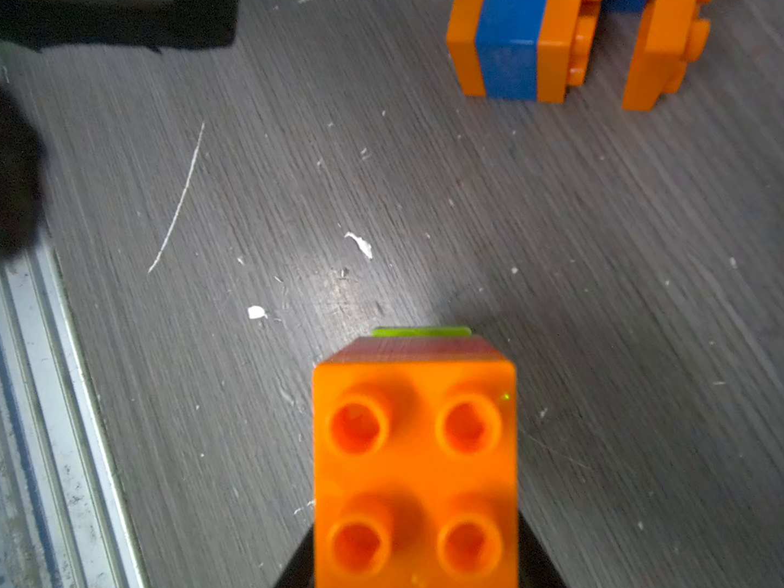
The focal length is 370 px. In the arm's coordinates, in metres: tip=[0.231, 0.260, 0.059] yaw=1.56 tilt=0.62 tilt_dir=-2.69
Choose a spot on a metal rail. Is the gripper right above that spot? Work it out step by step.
Metal rail: at (36, 418)
Spot straight below the gripper: (435, 504)
Error right in the image ≈ -0.266 m
Error up in the image ≈ -0.011 m (as if seen from straight overhead; perspective puts the point's pixel above the landing spot)
Image right, in the arm's axes = (cos(yaw), sin(yaw)) = (cos(1.56), sin(1.56)) = (0.011, 1.000)
Image up, in the arm's axes = (-sin(yaw), cos(yaw)) = (-1.000, 0.011)
Move = error right · image right + error up · image up = -0.266 · (0.011, 1.000) + (-0.011) · (-1.000, 0.011) = (0.008, -0.266) m
New position = tip + move = (0.231, 0.260) + (0.008, -0.266) = (0.239, -0.006) m
Distance to move = √(0.008² + (-0.266)²) = 0.266 m
Lined up (within 0.02 m)? 0.266 ≥ 0.02, so no
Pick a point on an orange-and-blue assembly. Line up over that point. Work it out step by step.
Orange-and-blue assembly: at (574, 34)
Spot straight below the gripper: (435, 504)
Error right in the image ≈ 0.037 m
Error up in the image ≈ 0.122 m
Image right, in the arm's axes = (cos(yaw), sin(yaw)) = (cos(1.56), sin(1.56)) = (0.011, 1.000)
Image up, in the arm's axes = (-sin(yaw), cos(yaw)) = (-1.000, 0.011)
Move = error right · image right + error up · image up = 0.037 · (0.011, 1.000) + 0.122 · (-1.000, 0.011) = (-0.122, 0.038) m
New position = tip + move = (0.231, 0.260) + (-0.122, 0.038) = (0.109, 0.298) m
Distance to move = √((-0.122)² + 0.038²) = 0.128 m
Already lined up (within 0.02 m)? 0.128 ≥ 0.02, so no
